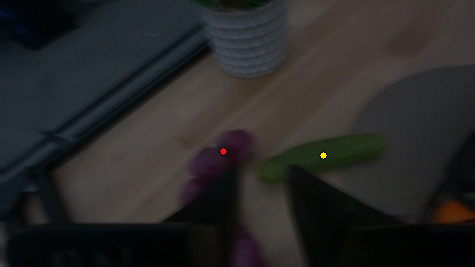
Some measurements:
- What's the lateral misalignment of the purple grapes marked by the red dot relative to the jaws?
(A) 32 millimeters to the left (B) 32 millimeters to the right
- A
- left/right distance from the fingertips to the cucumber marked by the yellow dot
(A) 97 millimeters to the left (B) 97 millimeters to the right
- B
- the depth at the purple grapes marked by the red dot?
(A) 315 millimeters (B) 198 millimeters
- A
